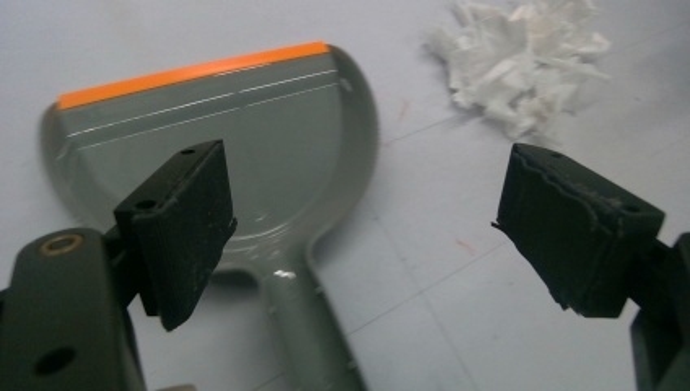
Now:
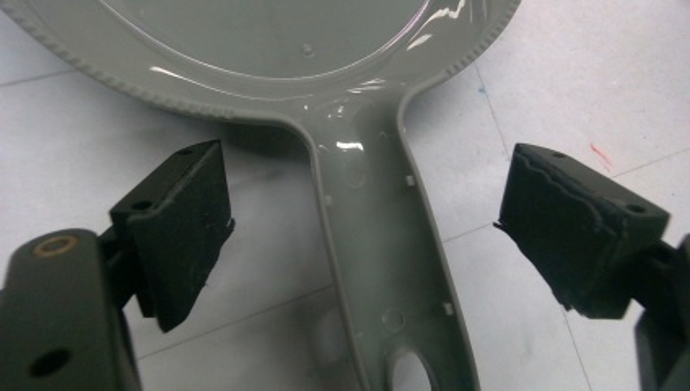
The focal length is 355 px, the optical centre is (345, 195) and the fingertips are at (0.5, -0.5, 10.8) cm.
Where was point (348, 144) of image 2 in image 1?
[284, 272]
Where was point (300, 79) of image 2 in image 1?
[250, 236]
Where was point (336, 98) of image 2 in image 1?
[273, 246]
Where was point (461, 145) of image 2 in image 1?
[367, 257]
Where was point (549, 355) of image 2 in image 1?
out of view
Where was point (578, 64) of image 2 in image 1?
[437, 189]
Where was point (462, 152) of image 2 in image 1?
[370, 261]
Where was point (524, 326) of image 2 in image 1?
[434, 378]
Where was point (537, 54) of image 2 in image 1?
[408, 188]
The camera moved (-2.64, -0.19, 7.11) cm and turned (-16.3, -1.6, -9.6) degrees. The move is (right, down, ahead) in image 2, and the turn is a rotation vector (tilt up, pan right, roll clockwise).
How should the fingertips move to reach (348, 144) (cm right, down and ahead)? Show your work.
In image 1: (284, 272)
Lens distortion: small
Corrected for the turn = (284, 272) rotated by (16.3, 1.6, 9.6) degrees = (292, 160)
Disparity in x = 292 - 348 = -56 px
Pixels from centre = 292 - 345 = -53 px
Depth = (focal length × move right - pixels from centre × move ahead) / disparity = (355 × (-2.64) - (-53) × 7.11) / (-56) = (-937.2 - (-376.83)) / (-56) = -560.37 / (-56) = 10.0 cm
Right of the camera = (x - centre x) × depth / focal length = (348 - 345) × 10.0 / 355 = 0.1 cm
Down from the camera = (y - centre y) × depth / focal length = (144 - 195) × 10.0 / 355 = -1.4 cm
From the fingertips = (right, down, depth) - fingertips = (0.1, -1.4, 10.0) - (0.5, -0.5, 10.8) = (-0.4, -0.9, -0.8) cm
Would the fingertips close on that exact spot? maybe
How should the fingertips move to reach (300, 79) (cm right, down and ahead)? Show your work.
In image 1: (250, 236)
Lens distortion: small
Corrected for the turn = (250, 236) rotated by (16.3, 1.6, 9.6) degrees = (262, 119)
Disparity in y = 119 - 79 = 40 px
Pixels from centre = 119 - 195 = -76 px
Depth = (focal length × move down - pixels from centre × move ahead) / disparity = (355 × (-0.19) - (-76) × 7.11) / 40 = (-67.45 - (-540.36)) / 40 = 472.91 / 40 = 11.8 cm
Right of the camera = (x - centre x) × depth / focal length = (300 - 345) × 11.8 / 355 = -1.5 cm
Down from the camera = (y - centre y) × depth / focal length = (79 - 195) × 11.8 / 355 = -3.9 cm
From the fingertips = (right, down, depth) - fingertips = (-1.5, -3.9, 11.8) - (0.5, -0.5, 10.8) = (-2.0, -3.4, 1.0) cm
Would the fingertips close on that exact spot? no
